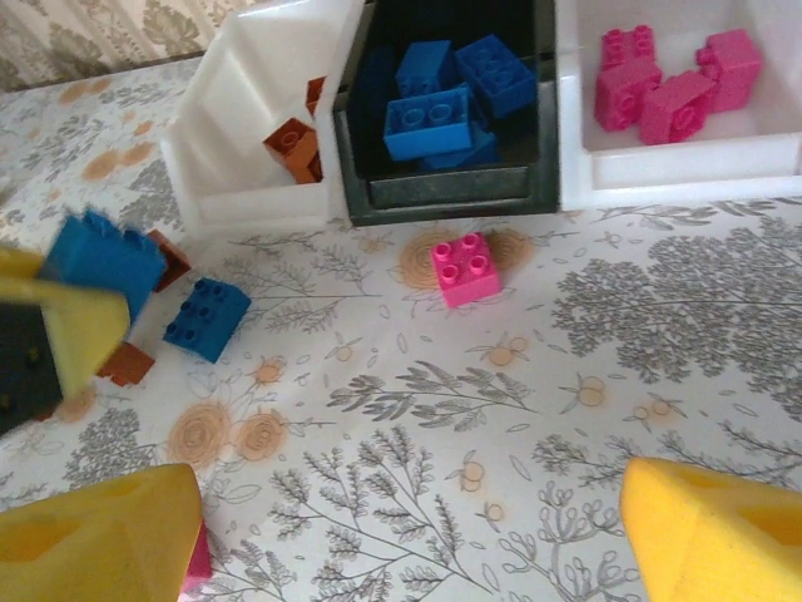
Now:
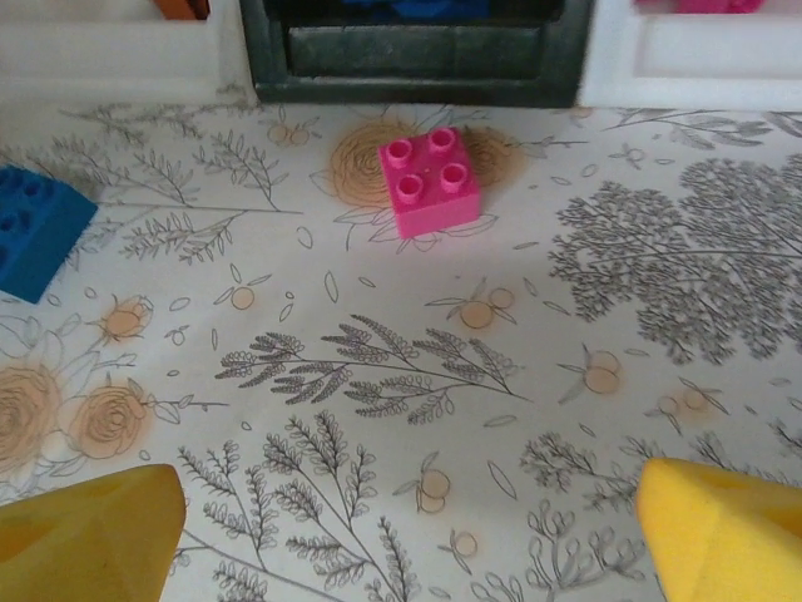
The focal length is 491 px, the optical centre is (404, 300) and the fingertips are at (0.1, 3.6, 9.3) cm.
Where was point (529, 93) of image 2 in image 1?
[529, 205]
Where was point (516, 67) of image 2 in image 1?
[514, 191]
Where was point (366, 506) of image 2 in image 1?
[426, 487]
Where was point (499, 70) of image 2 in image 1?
[504, 194]
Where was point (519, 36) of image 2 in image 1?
[513, 173]
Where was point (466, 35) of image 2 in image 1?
[480, 175]
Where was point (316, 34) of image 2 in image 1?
[387, 183]
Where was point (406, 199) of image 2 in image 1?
[447, 281]
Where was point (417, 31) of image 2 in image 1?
[449, 176]
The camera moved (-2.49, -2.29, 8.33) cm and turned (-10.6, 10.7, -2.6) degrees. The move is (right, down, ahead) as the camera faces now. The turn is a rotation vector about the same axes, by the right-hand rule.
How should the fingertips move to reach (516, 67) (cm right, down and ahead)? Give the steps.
Same point in image 1: (514, 191)
Lens distortion: small
With the camera's turn undone = (514, 191) rotated by (10.6, -10.7, 2.6) degrees = (431, 98)
Parallax in x = 431 − 516 = -85 px
Pixels from centre = 431 − 404 = 27 px
Depth = (focal length × move right − pixels from centre × move ahead) ÷ parallax = (491 × (-2.49) − 27 × 8.33) ÷ (-85) = (-1222.59 − 224.91) ÷ (-85) = -1447.5 ÷ (-85) = 17.0 cm
Right of the camera = (x − centre x) × depth ÷ focal length = (516 − 404) × 17.0 ÷ 491 = 3.9 cm
Down from the camera = (y − centre y) × depth ÷ focal length = (67 − 300) × 17.0 ÷ 491 = -8.1 cm
From the fingertips = (right, down, depth) − fingertips = (3.9, -8.1, 17.0) − (0.1, 3.6, 9.3) = (3.8, -11.7, 7.7) cm
Would the fingertips close on that exact spot? no
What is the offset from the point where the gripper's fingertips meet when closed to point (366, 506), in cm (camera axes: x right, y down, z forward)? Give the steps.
Same point in image 1: (426, 487)
Lens distortion: small
With the camera's turn undone = (426, 487) rotated by (10.6, -10.7, 2.6) degrees = (329, 389)
Parallax in y = 389 − 506 = -117 px
Pixels from centre = 389 − 300 = 89 px
Depth = (focal length × move down − pixels from centre × move ahead) ÷ parallax = (491 × (-2.29) − 89 × 8.33) ÷ (-117) = (-1124.39 − 741.37) ÷ (-117) = -1865.76 ÷ (-117) = 15.9 cm
Right of the camera = (x − centre x) × depth ÷ focal length = (366 − 404) × 15.9 ÷ 491 = -1.2 cm
Down from the camera = (y − centre y) × depth ÷ focal length = (506 − 300) × 15.9 ÷ 491 = 6.7 cm
From the fingertips = (right, down, depth) − fingertips = (-1.2, 6.7, 15.9) − (0.1, 3.6, 9.3) = (-1.3, 3.1, 6.6) cm
Would the fingertips close on that exact spot? no
